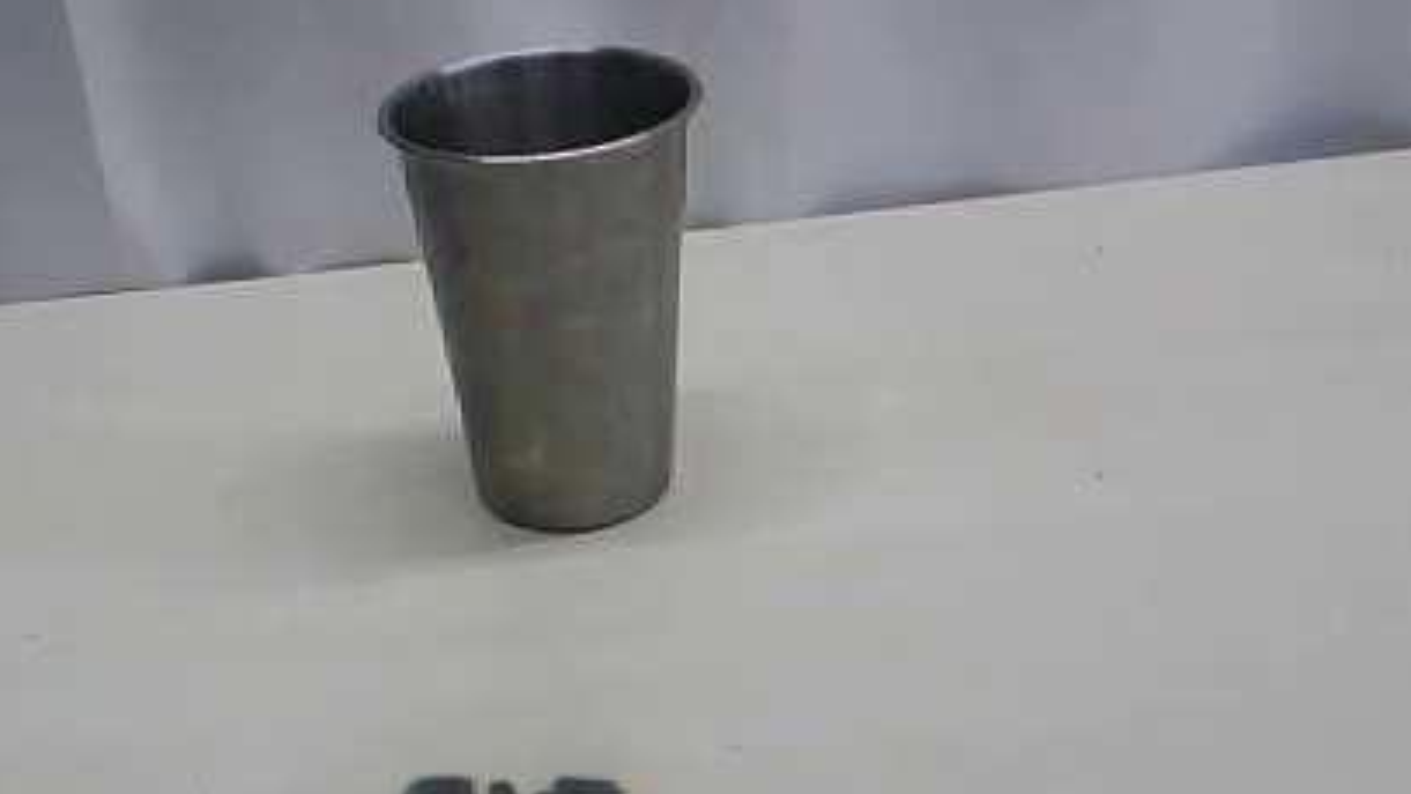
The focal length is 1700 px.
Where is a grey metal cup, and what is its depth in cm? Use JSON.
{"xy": [559, 188], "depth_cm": 43.3}
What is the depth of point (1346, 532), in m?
0.468
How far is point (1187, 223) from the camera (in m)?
0.650
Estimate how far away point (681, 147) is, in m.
0.453
